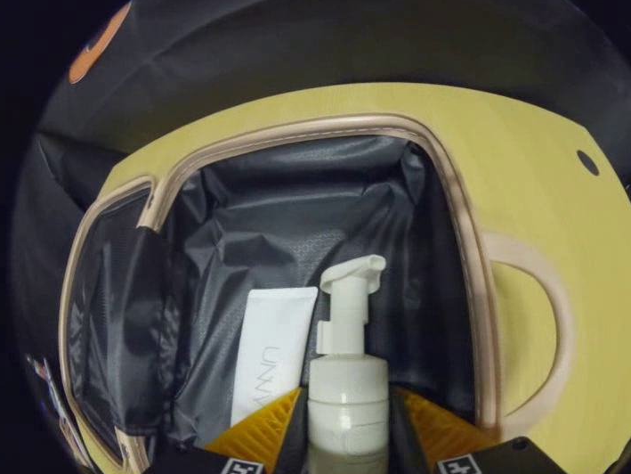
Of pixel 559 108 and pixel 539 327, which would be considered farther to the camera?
pixel 559 108

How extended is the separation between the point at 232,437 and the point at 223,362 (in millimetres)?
137

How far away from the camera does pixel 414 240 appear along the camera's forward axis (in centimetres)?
22.6

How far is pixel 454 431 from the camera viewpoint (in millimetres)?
72

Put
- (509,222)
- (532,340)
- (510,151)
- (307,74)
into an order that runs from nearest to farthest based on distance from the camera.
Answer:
(532,340) → (509,222) → (510,151) → (307,74)

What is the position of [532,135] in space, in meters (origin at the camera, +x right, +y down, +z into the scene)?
(0.298, -0.178, 0.287)

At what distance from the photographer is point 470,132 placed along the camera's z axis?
30.8 centimetres

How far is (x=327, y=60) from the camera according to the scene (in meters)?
0.363

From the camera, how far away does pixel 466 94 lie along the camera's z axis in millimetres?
353

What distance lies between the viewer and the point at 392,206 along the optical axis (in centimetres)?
25.6

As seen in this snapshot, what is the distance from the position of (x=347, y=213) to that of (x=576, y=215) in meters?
0.270

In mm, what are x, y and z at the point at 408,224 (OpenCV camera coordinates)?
(83, -14, 241)

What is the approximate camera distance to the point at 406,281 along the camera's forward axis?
0.215 meters

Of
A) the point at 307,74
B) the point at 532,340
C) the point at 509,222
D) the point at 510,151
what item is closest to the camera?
the point at 532,340

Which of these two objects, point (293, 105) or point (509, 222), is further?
point (293, 105)

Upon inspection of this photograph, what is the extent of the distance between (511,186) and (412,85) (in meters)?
0.266

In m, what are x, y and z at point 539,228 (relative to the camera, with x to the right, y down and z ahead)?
(0.231, -0.017, 0.224)

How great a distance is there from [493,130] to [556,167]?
0.105 meters

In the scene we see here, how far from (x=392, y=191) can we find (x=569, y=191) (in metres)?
0.233

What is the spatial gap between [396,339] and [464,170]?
0.733ft

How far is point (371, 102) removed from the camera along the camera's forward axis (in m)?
0.372

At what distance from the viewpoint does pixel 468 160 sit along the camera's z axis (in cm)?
28.6

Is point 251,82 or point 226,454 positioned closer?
point 226,454
